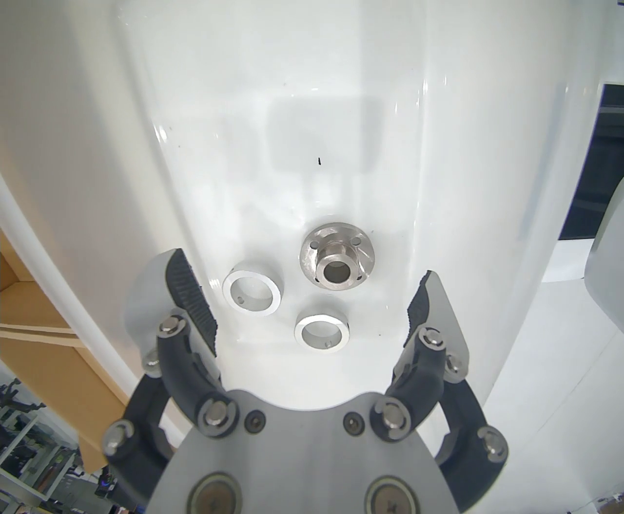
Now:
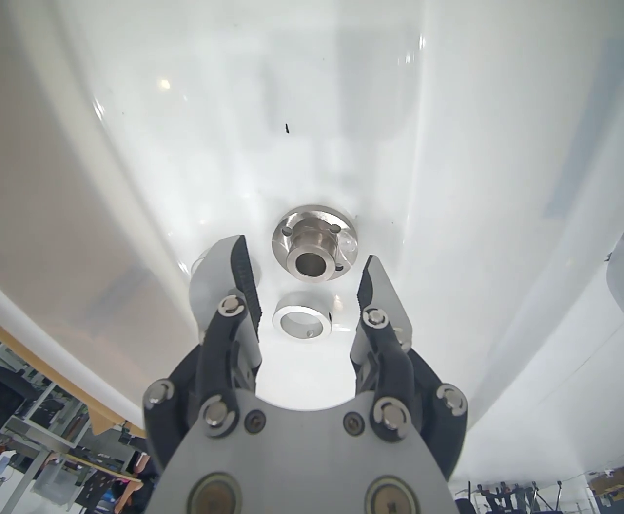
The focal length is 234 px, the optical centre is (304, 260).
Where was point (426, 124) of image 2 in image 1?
[427, 159]
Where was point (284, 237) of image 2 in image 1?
[312, 251]
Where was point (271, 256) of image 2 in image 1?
[298, 268]
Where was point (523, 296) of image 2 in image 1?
[514, 297]
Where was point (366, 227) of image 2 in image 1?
[381, 240]
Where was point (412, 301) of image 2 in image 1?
hidden
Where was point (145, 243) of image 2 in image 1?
hidden
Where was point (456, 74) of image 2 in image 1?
[447, 122]
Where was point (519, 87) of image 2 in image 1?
[494, 130]
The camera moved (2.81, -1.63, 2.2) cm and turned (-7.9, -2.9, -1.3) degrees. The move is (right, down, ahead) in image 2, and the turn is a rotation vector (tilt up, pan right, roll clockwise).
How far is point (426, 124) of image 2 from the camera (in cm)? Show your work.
Same point in image 1: (427, 159)
Lens distortion: small
Without the rotation = (427, 159) rotated by (7.9, 2.9, 1.3) degrees = (455, 118)
Parallax in x = 455 − 426 = 29 px
Pixels from centre = 455 − 304 = 151 px
Depth = (focal length × move right − pixels from centre × move ahead) / parallax = (234 × 2.81 − 151 × 2.2) / 29 = (657.54 − 332.2) / 29 = 325.34 / 29 = 11.2 cm
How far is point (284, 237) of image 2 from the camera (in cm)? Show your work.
Same point in image 1: (312, 251)
Lens distortion: small
Without the rotation = (312, 251) rotated by (7.9, 2.9, 1.3) degrees = (325, 219)
Parallax in x = 325 − 284 = 41 px
Pixels from centre = 325 − 304 = 21 px
Depth = (focal length × move right − pixels from centre × move ahead) / parallax = (234 × 2.81 − 21 × 2.2) / 41 = (657.54 − 46.2) / 41 = 611.34 / 41 = 14.9 cm
